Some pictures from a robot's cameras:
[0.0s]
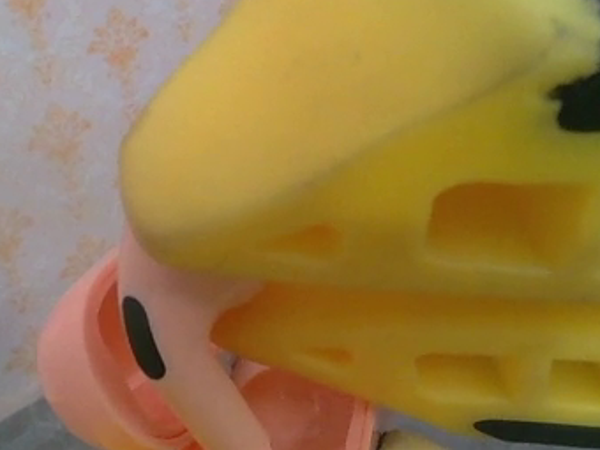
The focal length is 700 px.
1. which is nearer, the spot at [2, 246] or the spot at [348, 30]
the spot at [348, 30]
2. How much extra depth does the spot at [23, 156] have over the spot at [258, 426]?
0.480 m
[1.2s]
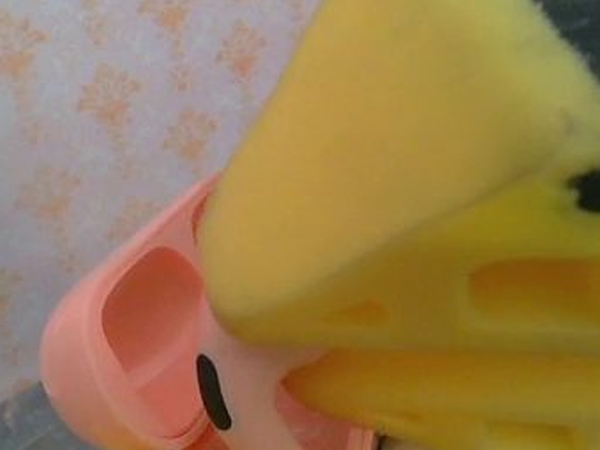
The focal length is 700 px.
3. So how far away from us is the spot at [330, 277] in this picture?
0.053 m
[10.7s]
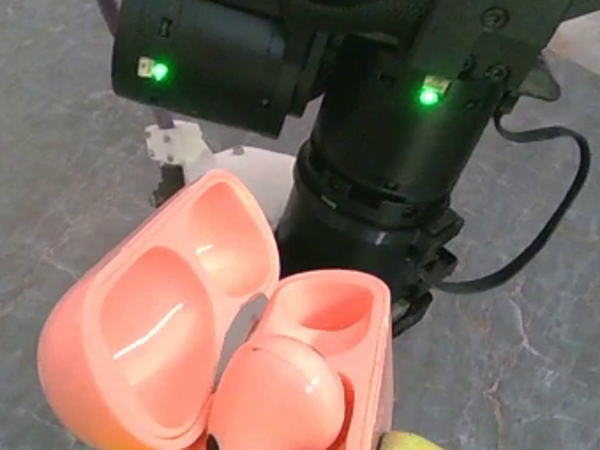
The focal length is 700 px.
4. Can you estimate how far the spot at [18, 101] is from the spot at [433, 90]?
0.370 m
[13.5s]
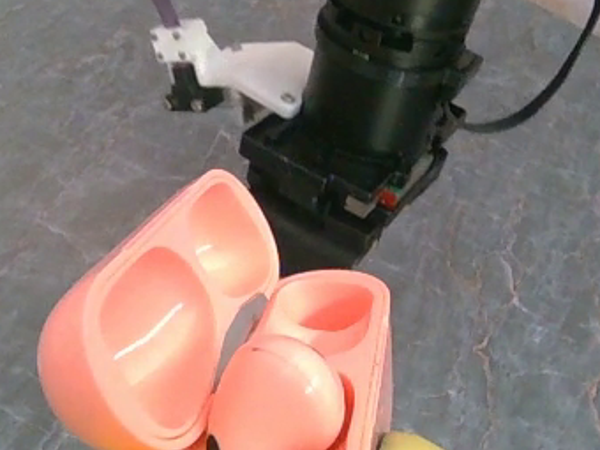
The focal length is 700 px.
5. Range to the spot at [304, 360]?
0.074 m
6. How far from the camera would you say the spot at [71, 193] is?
0.422 m
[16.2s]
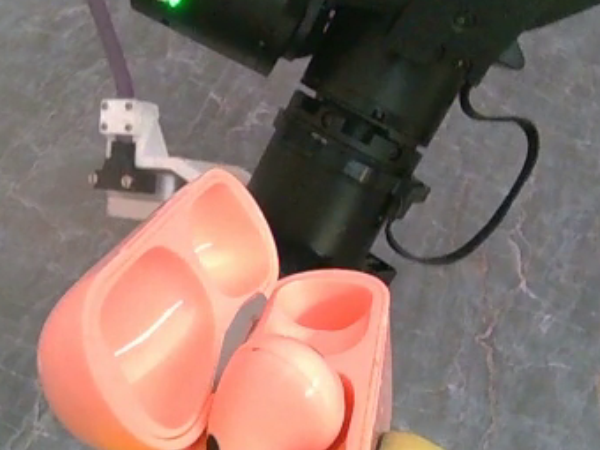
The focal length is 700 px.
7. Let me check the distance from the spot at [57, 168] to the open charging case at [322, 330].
0.314 m
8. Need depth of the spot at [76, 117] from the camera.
0.412 m
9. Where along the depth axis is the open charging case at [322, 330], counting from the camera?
0.111 m
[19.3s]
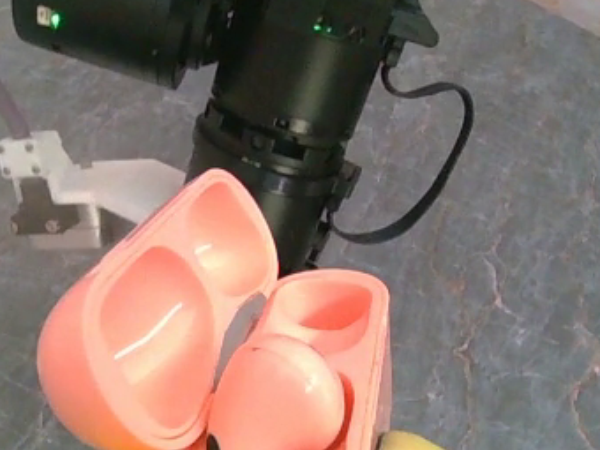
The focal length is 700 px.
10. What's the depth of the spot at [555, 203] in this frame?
0.489 m
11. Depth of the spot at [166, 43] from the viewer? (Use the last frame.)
0.227 m
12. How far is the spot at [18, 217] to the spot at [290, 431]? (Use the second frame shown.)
0.533 m
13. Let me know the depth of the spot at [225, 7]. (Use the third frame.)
0.213 m
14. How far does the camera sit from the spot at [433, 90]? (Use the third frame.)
0.214 m
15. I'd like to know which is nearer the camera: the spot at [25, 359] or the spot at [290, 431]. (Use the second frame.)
the spot at [290, 431]
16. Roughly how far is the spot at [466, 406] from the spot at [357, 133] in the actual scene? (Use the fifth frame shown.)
0.169 m
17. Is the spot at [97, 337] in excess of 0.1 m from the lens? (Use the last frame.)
no
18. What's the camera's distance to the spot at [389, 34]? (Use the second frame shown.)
0.053 m
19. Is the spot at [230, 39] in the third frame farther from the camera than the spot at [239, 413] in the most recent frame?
yes
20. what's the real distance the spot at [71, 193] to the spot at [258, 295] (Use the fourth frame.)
0.342 m
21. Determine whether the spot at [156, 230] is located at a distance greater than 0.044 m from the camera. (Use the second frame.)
yes
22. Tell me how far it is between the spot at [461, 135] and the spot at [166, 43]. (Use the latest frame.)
0.313 m
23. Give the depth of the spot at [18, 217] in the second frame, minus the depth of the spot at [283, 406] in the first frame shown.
0.473 m
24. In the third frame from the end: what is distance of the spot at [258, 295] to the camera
0.109 m
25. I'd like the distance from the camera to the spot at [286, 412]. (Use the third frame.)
0.073 m
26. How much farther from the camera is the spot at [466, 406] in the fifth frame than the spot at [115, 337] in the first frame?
0.277 m
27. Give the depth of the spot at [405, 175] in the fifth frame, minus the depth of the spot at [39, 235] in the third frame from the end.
-0.130 m
